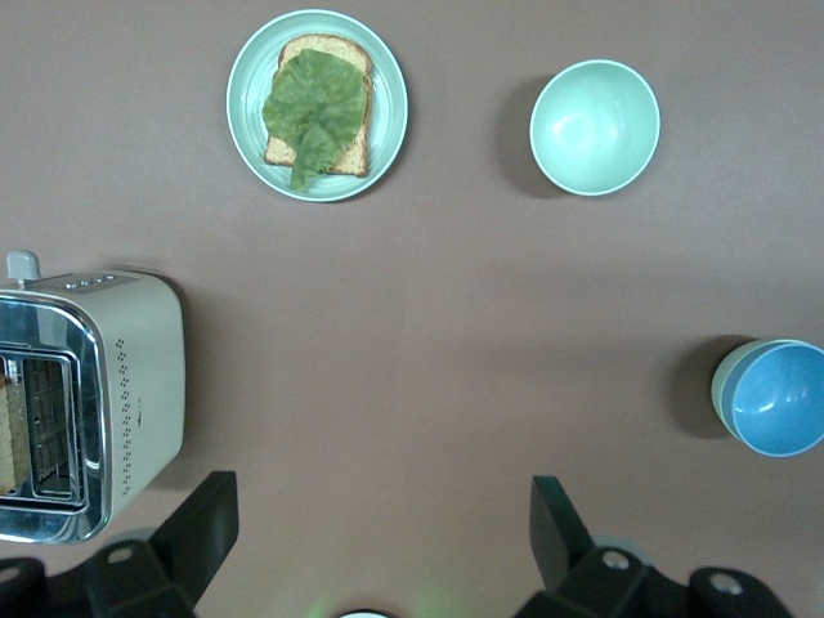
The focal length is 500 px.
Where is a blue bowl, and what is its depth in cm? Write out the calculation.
Location: (775, 398)
Opposite edges: (767, 340), (767, 456)
Size in the image = 456 - 340 = 116 px
Actual size ≈ 13.5 cm
Distance = focal length * actual size / size in the image = 500 * 13.5 / 116 = 58.2 cm
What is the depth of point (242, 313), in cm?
61.9
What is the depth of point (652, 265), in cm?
59.8
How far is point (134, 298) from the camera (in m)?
0.521
